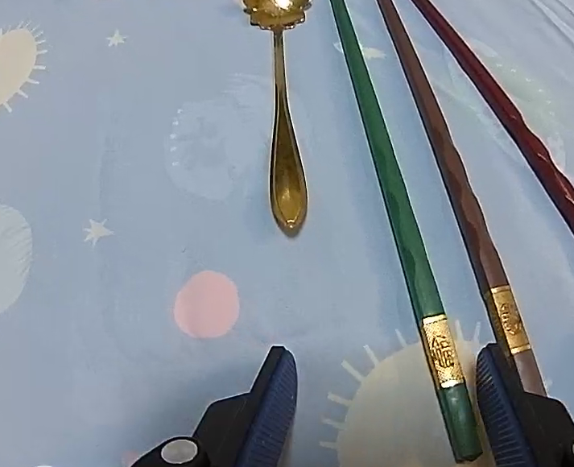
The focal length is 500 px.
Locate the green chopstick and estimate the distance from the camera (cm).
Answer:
(384, 163), 15.6 cm

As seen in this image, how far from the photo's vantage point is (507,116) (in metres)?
0.163

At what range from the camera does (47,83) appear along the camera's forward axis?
18.6cm

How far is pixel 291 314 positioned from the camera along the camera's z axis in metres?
0.136

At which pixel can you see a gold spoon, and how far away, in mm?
(285, 122), 167 mm

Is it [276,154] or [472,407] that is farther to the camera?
[276,154]

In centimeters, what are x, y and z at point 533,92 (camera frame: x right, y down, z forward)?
(9.4, -5.6, 17.0)

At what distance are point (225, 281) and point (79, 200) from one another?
0.061 metres

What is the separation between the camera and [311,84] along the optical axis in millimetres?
175

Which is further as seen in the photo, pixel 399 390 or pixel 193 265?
pixel 193 265

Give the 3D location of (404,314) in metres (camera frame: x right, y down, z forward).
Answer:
(0.032, 0.023, 0.133)

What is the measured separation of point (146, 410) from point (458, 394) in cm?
8.4

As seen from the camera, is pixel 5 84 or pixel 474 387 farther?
pixel 5 84

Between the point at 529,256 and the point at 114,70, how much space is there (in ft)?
0.554

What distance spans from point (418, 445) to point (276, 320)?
51mm

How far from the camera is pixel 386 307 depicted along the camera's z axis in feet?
0.441

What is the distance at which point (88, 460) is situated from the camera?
0.119m

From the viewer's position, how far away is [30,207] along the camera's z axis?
15.8 centimetres

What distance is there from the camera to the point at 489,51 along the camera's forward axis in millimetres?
182
